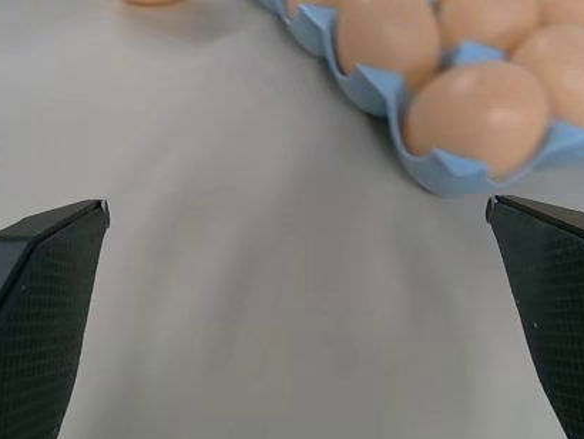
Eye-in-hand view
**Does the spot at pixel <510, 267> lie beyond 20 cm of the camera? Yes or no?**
No

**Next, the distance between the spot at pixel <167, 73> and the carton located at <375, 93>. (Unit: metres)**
0.097 m

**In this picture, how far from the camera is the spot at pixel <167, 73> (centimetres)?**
24.5 cm

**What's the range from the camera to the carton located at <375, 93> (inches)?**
8.0 in

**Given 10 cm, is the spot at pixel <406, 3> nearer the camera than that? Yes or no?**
No

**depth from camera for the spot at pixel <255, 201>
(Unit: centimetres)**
19.7 cm

